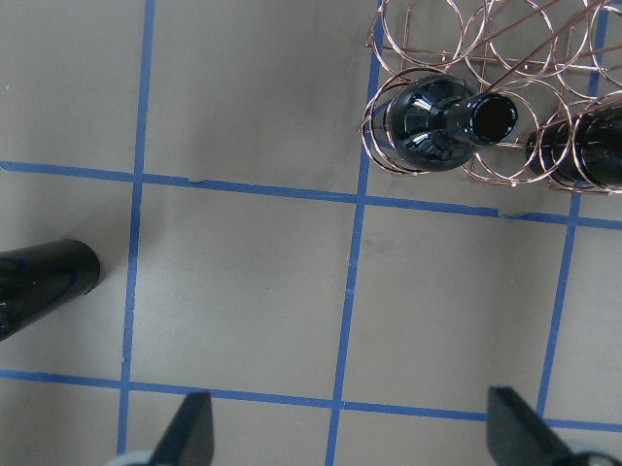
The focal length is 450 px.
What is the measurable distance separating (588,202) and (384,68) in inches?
10.65

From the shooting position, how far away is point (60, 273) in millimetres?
427

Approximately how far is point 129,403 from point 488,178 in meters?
0.480

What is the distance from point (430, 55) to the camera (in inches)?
18.81

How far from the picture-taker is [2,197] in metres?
0.494

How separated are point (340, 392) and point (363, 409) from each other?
0.112 ft

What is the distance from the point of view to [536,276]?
1.673 feet

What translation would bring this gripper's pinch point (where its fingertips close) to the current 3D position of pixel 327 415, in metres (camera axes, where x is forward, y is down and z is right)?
(0.366, 0.154, 0.005)

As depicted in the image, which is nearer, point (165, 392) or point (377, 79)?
point (377, 79)

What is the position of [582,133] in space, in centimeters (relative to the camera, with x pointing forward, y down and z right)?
(37.1, -8.2, 22.2)

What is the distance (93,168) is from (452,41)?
16.06 inches

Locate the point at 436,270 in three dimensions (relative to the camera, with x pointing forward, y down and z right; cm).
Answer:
(50.8, 4.2, 13.9)

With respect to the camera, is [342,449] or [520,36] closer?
[520,36]

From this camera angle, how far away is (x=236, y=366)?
51.8 centimetres

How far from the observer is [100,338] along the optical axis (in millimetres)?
513

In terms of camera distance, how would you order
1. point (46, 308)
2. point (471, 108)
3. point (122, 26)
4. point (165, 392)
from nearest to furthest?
point (471, 108) → point (46, 308) → point (122, 26) → point (165, 392)

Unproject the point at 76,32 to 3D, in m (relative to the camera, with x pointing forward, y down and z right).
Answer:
(0.473, -0.211, -0.249)

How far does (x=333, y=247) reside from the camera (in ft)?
1.651

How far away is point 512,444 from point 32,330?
54.0 centimetres

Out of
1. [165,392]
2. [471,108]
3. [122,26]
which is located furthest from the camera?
[165,392]

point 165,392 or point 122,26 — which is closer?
point 122,26

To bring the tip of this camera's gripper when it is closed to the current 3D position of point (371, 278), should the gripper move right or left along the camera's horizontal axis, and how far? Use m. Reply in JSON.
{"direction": "right", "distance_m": 0.054}

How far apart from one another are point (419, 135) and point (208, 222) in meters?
0.270

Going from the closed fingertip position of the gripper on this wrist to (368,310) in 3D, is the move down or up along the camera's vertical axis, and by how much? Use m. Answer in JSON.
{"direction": "down", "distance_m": 0.030}

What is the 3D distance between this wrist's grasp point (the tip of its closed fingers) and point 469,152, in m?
0.224

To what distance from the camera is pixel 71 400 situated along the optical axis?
0.521 metres

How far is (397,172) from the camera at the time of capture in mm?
442
